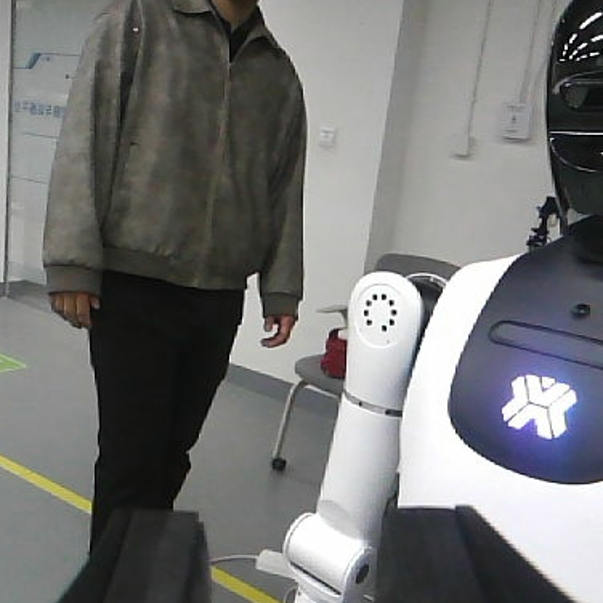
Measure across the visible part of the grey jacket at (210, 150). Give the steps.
True size: about 57.1 cm
Opposite edges: (62, 134), (304, 161)
Apparent size = sqrt((304 - 62)^2 + (161 - 134)^2) = 244 px
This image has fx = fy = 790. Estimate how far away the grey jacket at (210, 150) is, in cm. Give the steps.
Depth = focal length * true size / apparent size = 790 * 57.1 / 244 = 184.9 cm
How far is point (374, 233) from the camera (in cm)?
361.3
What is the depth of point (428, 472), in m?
0.705
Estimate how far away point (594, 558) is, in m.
0.620
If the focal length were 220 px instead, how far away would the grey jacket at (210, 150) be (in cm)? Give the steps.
Depth = focal length * true size / apparent size = 220 * 57.1 / 244 = 51.5 cm
